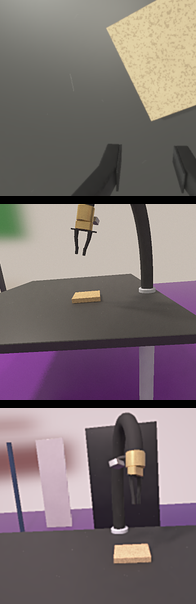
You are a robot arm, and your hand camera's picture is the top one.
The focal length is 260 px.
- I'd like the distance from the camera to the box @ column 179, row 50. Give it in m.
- I'd estimate 0.323 meters.
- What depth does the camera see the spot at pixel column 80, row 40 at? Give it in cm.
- About 39.4 centimeters from the camera.
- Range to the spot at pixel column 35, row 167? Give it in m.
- I'd estimate 0.508 meters.
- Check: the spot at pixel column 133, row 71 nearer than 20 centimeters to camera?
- no
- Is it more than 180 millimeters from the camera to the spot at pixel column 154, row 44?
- yes
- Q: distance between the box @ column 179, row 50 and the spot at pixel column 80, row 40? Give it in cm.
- It comes to 14.9 centimeters.
